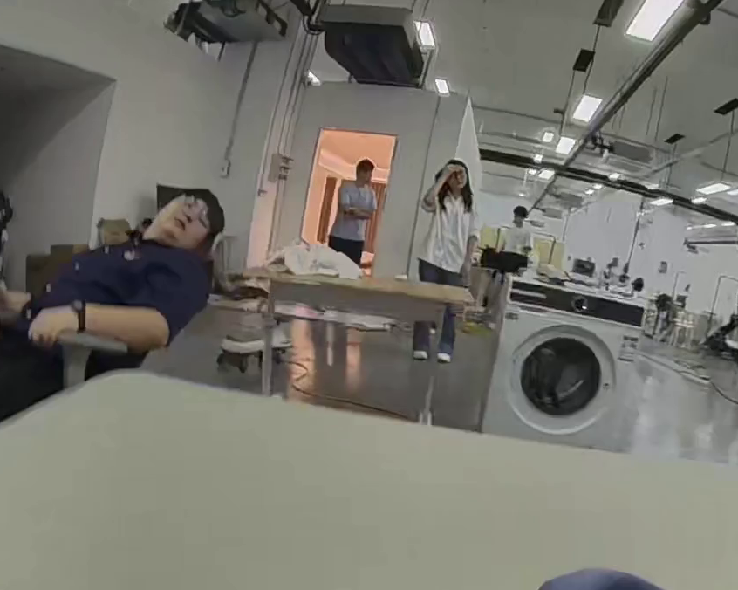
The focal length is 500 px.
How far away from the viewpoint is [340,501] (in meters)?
0.64

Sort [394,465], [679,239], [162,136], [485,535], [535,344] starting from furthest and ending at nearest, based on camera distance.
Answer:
[679,239], [162,136], [535,344], [394,465], [485,535]

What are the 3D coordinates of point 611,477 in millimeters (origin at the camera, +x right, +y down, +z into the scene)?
(426, 322, 760)

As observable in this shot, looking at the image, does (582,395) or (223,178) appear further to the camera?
(223,178)

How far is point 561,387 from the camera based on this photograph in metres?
2.02

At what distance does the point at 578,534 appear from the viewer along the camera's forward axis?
57.1 cm

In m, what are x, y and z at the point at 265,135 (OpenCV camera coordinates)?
(-1.479, -2.148, 6.637)

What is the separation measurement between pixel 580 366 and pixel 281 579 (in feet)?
6.00

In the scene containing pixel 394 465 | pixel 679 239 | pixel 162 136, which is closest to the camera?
pixel 394 465

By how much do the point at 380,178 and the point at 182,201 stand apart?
5845 mm

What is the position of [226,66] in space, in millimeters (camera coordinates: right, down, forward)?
(-2148, -3168, 6538)

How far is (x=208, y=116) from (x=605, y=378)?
246.18 inches

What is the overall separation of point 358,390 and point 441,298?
1.28 meters

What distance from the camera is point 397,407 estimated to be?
2.81m

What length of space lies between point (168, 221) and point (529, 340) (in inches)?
56.70

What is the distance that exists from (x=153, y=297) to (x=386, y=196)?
19.466 ft

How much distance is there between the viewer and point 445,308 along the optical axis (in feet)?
6.54

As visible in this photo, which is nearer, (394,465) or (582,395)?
(394,465)

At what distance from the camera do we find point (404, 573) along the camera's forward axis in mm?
484

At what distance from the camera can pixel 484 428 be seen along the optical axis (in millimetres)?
2025

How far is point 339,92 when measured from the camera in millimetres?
7119

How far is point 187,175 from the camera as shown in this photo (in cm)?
636.9

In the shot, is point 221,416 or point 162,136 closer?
point 221,416
